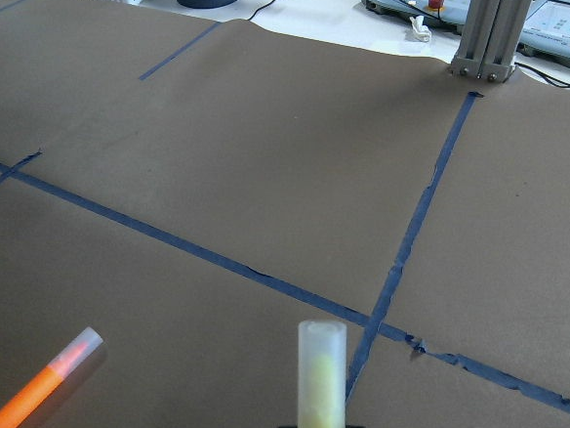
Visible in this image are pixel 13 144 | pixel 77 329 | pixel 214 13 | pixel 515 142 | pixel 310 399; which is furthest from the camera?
pixel 214 13

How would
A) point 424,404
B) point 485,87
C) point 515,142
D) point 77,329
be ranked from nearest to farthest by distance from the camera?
point 424,404 < point 77,329 < point 515,142 < point 485,87

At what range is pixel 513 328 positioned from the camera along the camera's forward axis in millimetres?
329

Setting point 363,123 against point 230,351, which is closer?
point 230,351

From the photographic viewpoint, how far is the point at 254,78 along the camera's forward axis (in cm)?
59.1

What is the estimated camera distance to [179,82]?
591mm

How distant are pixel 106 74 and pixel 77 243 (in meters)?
0.308

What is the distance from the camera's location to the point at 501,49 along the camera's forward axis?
0.522m

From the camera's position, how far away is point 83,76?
2.010 feet

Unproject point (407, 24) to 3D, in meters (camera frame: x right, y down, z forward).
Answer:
(0.247, -0.381, 0.910)

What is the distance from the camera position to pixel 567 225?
39.6 centimetres

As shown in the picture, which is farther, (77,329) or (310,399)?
(77,329)

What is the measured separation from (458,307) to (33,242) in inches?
14.34

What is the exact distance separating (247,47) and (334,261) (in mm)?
406

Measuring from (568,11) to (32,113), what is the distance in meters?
0.947

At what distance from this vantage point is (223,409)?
11.61 inches

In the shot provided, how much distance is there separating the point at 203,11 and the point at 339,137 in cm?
66.9

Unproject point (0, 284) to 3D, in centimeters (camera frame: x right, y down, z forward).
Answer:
(-23.5, 5.9, 37.1)

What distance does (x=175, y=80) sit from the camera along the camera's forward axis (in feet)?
1.953

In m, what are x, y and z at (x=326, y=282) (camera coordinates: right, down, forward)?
(0.033, 0.055, 0.362)

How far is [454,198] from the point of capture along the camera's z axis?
0.423 metres

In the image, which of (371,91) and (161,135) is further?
(371,91)

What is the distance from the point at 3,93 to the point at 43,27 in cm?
20.6
